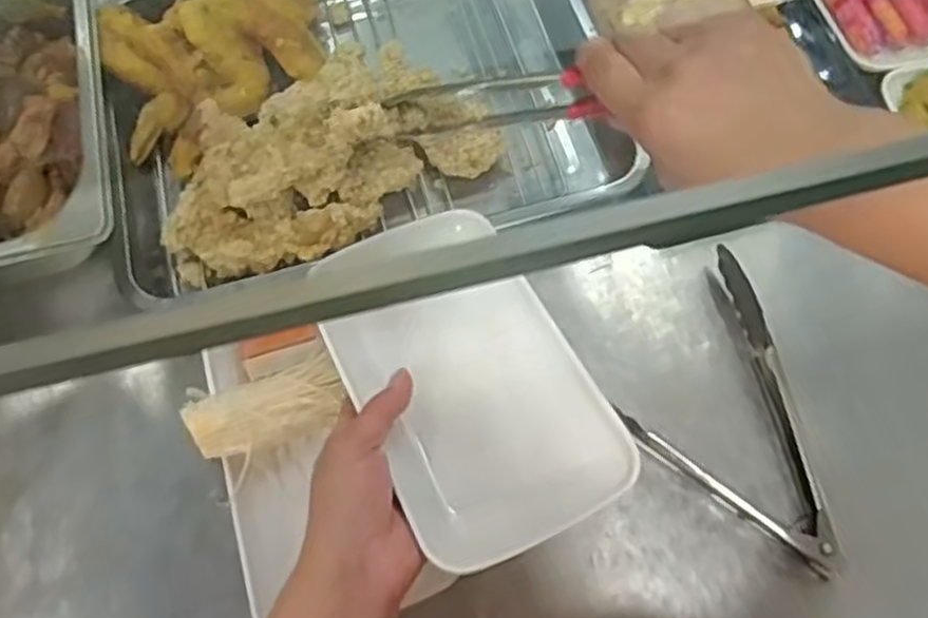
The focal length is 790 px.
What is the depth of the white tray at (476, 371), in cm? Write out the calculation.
Edge pixels: (394, 228), (548, 539)
True size ≈ 20.5 cm
Apparent size = sqrt((548 - 394)^2 + (539 - 228)^2) = 347 px
Distance from the camera = focal length * true size / apparent size = 790 * 20.5 / 347 = 46.7 cm
